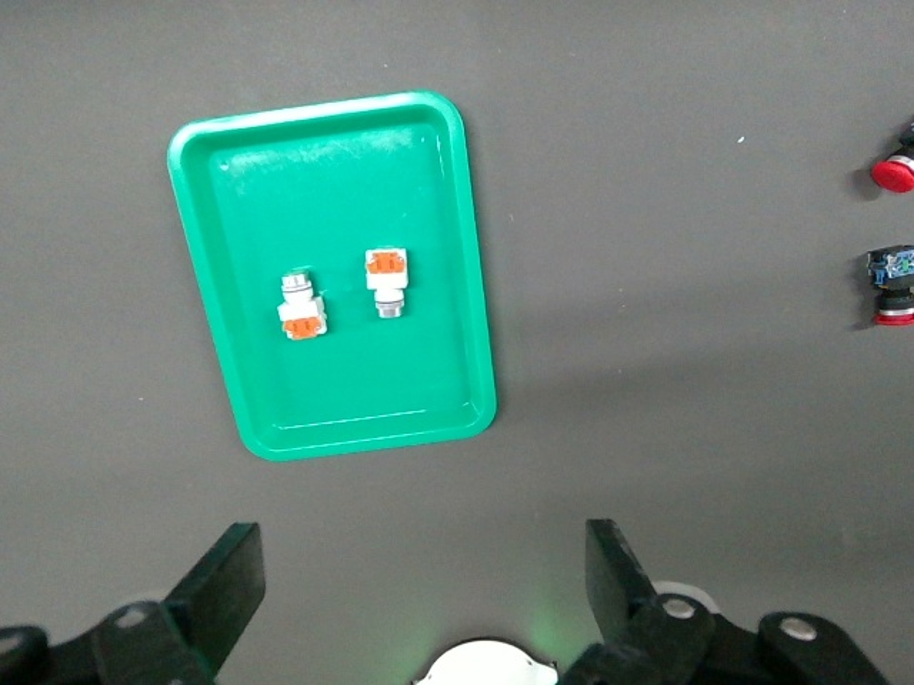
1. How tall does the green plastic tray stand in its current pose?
Its top is 0.029 m up.
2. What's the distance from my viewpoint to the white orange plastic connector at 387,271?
Roughly 0.517 m.
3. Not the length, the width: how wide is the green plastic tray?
It measures about 0.264 m.
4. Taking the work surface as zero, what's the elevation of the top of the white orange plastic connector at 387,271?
Its top is 0.030 m up.
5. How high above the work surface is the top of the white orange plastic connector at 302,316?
Its top is 0.029 m up.
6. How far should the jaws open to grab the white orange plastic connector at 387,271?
It measures about 0.038 m.
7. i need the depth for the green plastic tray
0.523 m.
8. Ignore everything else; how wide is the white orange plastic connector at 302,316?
About 0.043 m.
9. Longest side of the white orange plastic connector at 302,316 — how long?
Probably 0.067 m.
